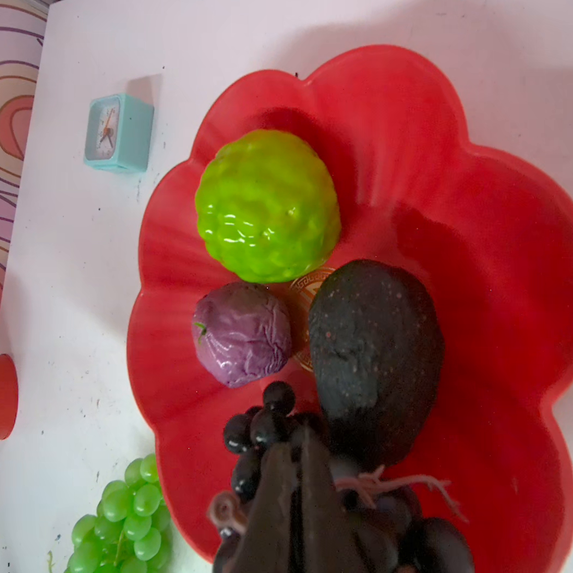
Query: Which way, leftward or rightward in the camera's view, must the black avocado be slid to knock into the teal clock?
(A) leftward
(B) rightward
Result: A
Query: Reading the photo row by row from the top, which of the black avocado or the bumpy lime-green ball would you reach first?
(A) the bumpy lime-green ball
(B) the black avocado
Result: A
Query: If the camera image is displayed rotated a half-turn, which side, right or left, would the bumpy lime-green ball be on relative to the teal clock?
(A) right
(B) left
Result: B
Query: A speaker who always confuses left and right asks for 'the right one' of the bumpy lime-green ball and the black avocado in this picture. Which do they actually want, the black avocado or the bumpy lime-green ball?
(A) the black avocado
(B) the bumpy lime-green ball
Result: B
Query: To push the scalloped glossy red plastic bowl located at 451,210 off the farther of the photo's left and right edges, which side of it do I poke, left or right?
(A) left
(B) right
Result: B
